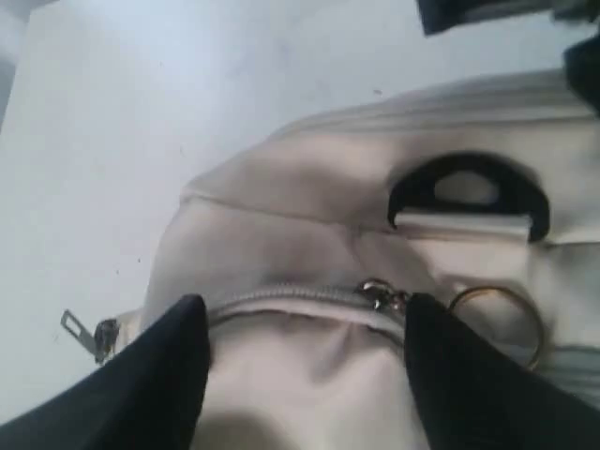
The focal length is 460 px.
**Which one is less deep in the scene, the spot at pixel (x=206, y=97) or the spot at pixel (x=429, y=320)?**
the spot at pixel (x=429, y=320)

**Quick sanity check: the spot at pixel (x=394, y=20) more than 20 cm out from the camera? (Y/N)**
Y

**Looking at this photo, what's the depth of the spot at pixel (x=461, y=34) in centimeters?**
37.6 cm

